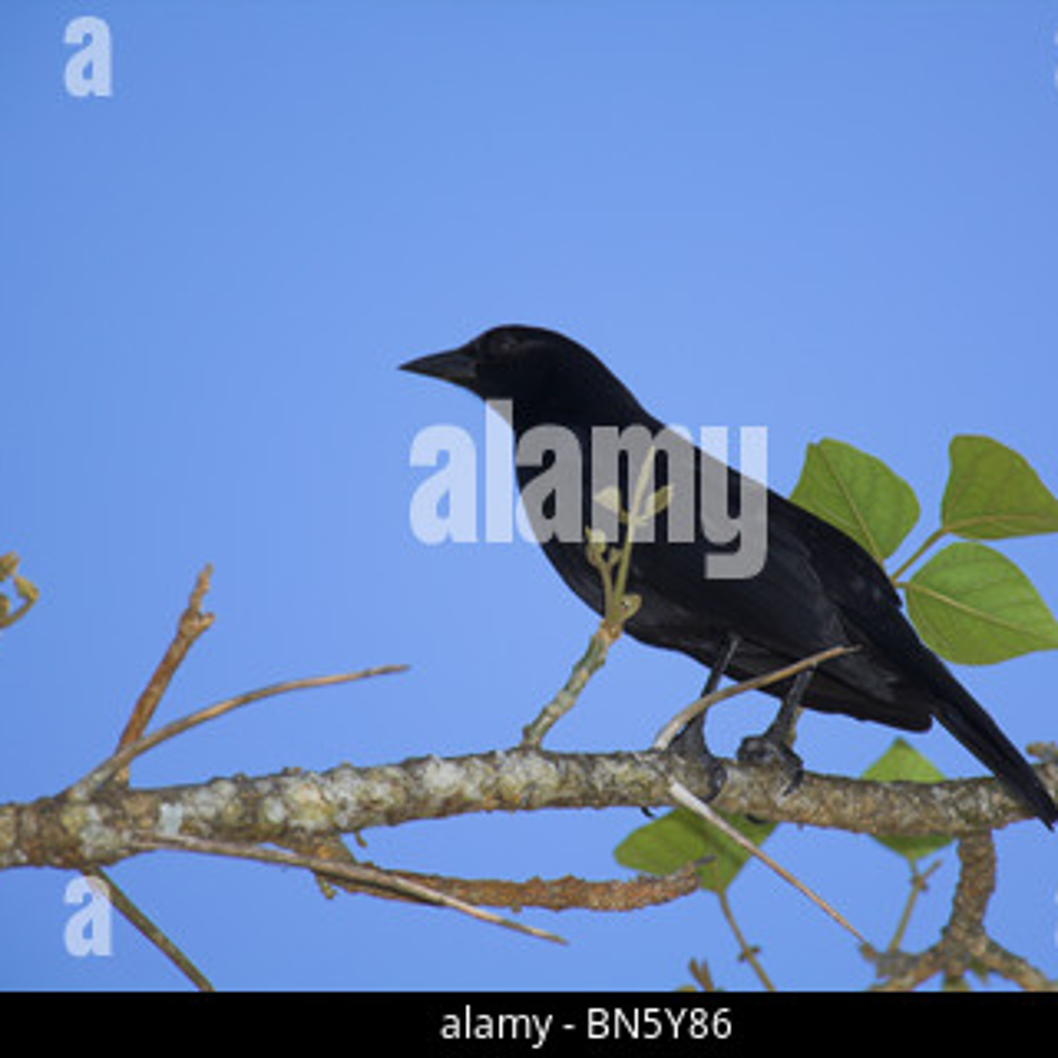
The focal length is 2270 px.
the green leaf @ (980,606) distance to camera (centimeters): 84.6
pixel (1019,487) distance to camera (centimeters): 81.7
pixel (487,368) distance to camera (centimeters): 106.4
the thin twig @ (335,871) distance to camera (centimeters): 61.4
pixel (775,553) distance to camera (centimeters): 93.4
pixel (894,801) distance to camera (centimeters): 84.8
